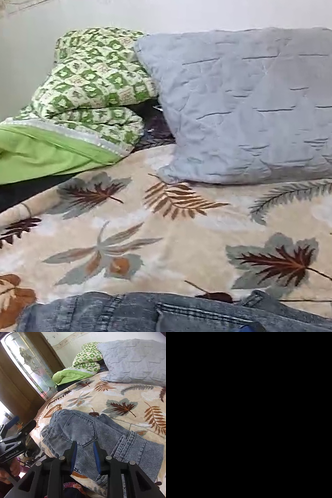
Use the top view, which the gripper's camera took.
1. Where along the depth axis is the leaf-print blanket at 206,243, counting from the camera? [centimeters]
44.3 centimeters
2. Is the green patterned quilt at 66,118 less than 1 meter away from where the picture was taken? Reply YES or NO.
YES
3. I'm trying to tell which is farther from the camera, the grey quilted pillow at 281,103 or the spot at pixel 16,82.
the spot at pixel 16,82
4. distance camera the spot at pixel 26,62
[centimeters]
100.5 centimeters
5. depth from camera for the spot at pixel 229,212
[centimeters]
51.5 centimeters
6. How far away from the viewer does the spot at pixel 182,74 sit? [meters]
0.645 meters
